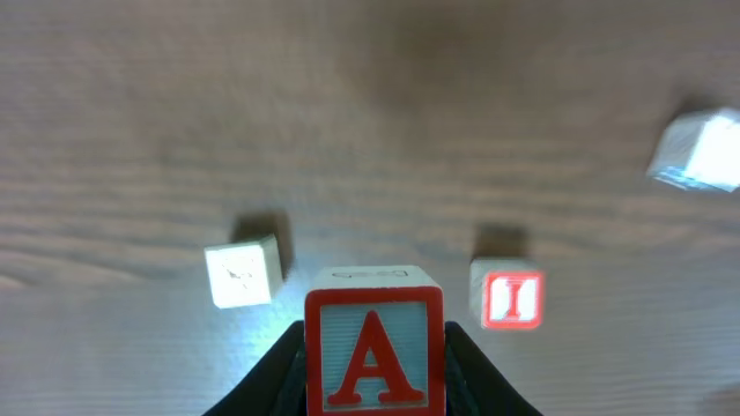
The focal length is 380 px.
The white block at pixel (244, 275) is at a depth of 7.7 inches.
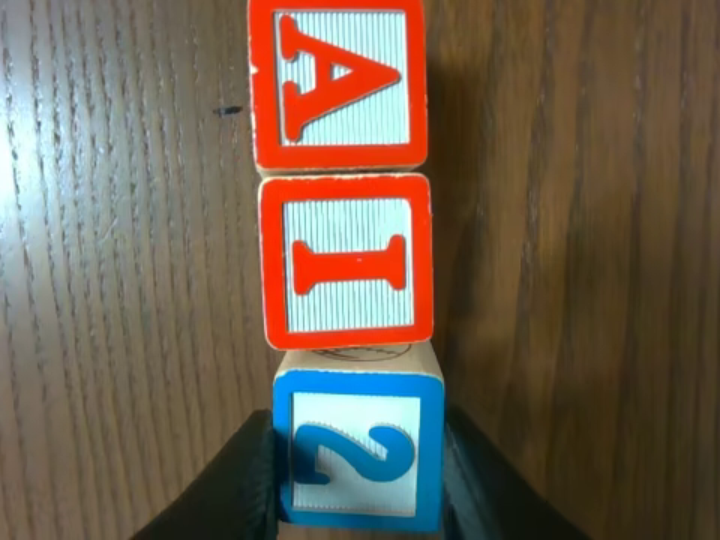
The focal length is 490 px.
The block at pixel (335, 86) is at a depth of 3.1 inches.
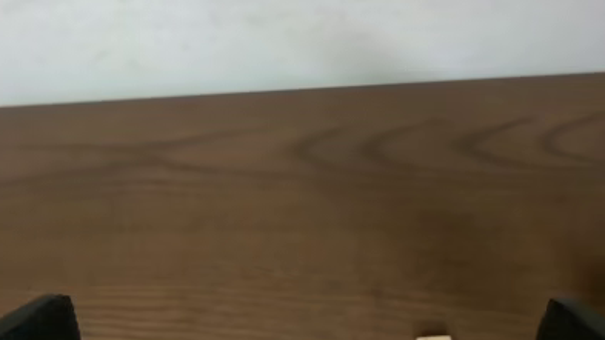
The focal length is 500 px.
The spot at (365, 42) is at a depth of 25.3 inches.
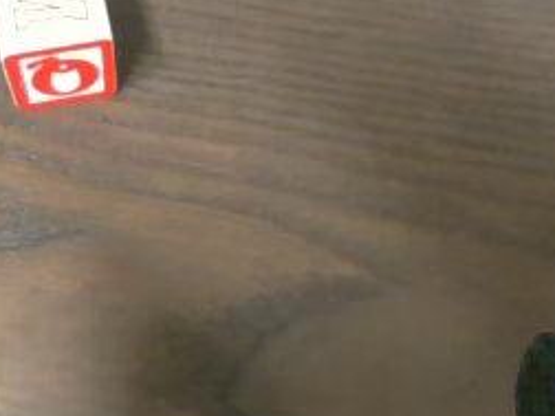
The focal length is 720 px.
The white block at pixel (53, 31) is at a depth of 7.0 inches.
